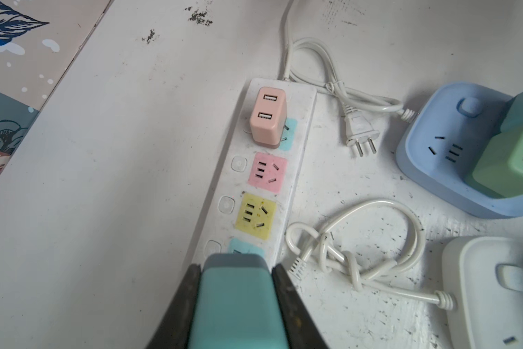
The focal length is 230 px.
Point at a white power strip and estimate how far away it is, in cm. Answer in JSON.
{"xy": [249, 213], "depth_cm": 23.4}
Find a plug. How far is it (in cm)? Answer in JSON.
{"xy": [360, 132], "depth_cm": 24.2}
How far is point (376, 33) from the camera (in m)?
0.291
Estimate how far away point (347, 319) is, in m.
0.206
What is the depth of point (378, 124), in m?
0.255
